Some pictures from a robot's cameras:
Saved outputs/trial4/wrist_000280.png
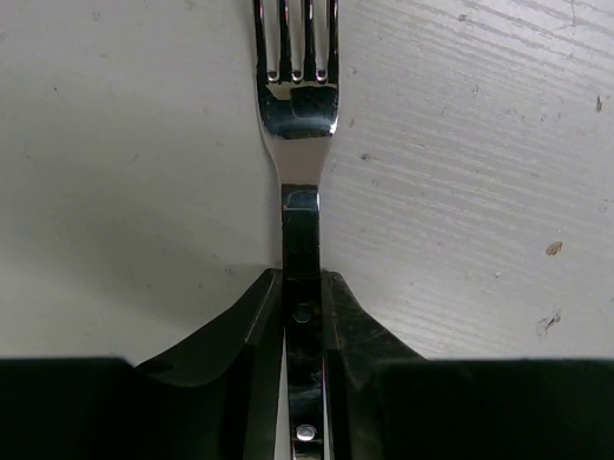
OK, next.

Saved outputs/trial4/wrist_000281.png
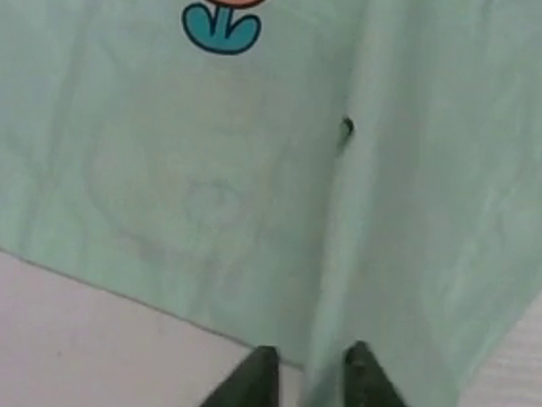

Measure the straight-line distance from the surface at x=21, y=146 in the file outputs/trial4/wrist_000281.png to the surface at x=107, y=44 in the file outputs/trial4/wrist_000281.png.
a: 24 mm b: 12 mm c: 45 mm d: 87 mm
c
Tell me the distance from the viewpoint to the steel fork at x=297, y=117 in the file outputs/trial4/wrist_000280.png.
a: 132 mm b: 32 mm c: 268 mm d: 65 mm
a
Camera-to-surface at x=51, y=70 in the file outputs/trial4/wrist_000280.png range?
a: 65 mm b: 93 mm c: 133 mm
c
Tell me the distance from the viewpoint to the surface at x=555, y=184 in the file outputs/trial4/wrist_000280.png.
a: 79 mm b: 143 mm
b
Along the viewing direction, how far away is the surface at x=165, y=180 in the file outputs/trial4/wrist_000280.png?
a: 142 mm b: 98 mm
a
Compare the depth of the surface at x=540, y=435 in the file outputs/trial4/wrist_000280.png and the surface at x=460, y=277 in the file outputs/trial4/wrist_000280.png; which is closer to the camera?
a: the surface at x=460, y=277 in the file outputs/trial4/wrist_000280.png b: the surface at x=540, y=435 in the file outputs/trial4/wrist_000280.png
b
